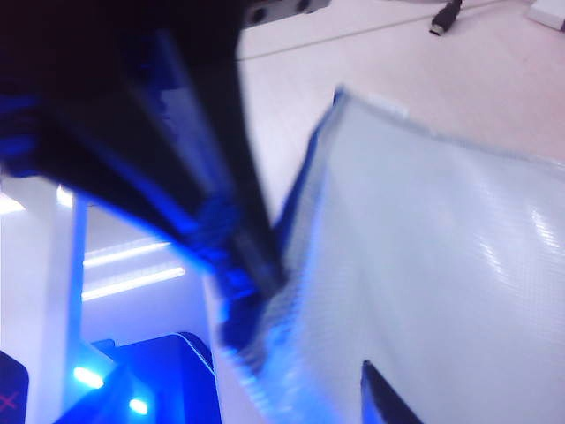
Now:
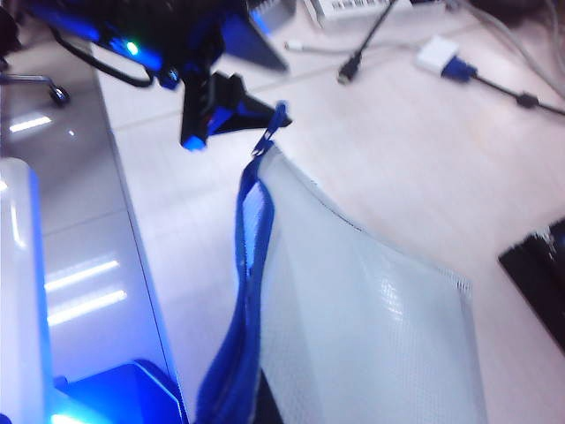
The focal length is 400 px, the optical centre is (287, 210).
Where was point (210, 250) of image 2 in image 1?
hidden
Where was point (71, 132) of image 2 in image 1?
hidden
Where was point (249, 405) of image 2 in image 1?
on the gripper
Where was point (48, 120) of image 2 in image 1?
hidden
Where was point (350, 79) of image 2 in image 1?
[445, 29]
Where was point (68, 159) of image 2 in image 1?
hidden
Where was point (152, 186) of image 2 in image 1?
hidden
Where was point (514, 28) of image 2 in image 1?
out of view
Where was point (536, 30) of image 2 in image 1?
out of view
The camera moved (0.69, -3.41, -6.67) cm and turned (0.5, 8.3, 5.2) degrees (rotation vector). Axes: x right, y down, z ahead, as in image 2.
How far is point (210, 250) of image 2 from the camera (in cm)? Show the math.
Match in image 1: hidden, so can't triangulate
Estimated depth ≈ 40.9 cm
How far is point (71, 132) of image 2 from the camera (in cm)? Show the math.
Match in image 1: hidden, so can't triangulate
Estimated depth ≈ 145.5 cm
